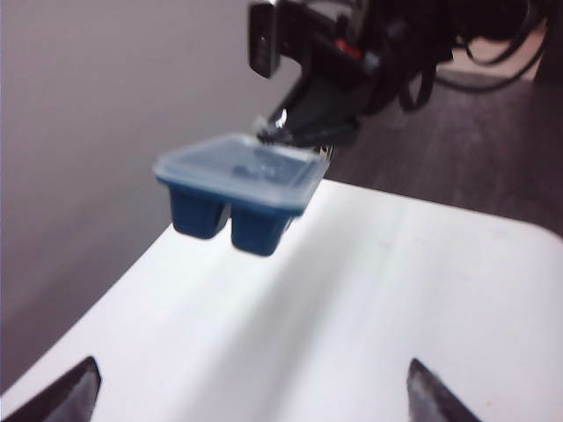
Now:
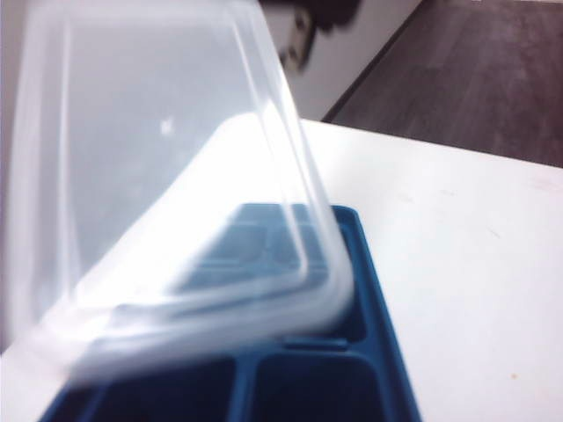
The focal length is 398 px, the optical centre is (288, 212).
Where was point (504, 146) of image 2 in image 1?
[463, 201]
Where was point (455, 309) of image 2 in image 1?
[431, 344]
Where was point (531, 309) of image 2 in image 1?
[497, 344]
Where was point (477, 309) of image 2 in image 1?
[450, 343]
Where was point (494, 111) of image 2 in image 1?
[453, 169]
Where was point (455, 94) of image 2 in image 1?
[417, 152]
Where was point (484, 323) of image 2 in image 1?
[456, 356]
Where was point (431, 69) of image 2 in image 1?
[395, 130]
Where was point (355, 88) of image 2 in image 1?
hidden
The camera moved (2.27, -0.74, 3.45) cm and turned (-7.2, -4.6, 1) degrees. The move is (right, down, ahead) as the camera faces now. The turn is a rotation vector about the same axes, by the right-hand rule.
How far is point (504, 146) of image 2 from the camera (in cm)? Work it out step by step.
Same point in image 1: (463, 201)
Lens distortion: small
Corrected for the turn = (463, 201) rotated by (7.2, 4.6, -1) degrees = (504, 145)
Disparity in y = 145 − 146 = -1 px, too small to triangulate
Depth by eye ≈ 168.4 cm
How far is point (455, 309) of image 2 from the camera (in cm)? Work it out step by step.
Same point in image 1: (431, 344)
Lens distortion: small
Corrected for the turn = (431, 344) rotated by (7.2, 4.6, -1) degrees = (465, 291)
Disparity in y = 291 − 309 = -18 px
Pixels from centre = 291 − 212 = 79 px
Depth = (focal length × move down − pixels from centre × move ahead) / disparity = (398 × (-0.74) − 79 × 3.45) / (-18) = (-294.52 − 272.55) / (-18) = -567.07 / (-18) = 31.5 cm
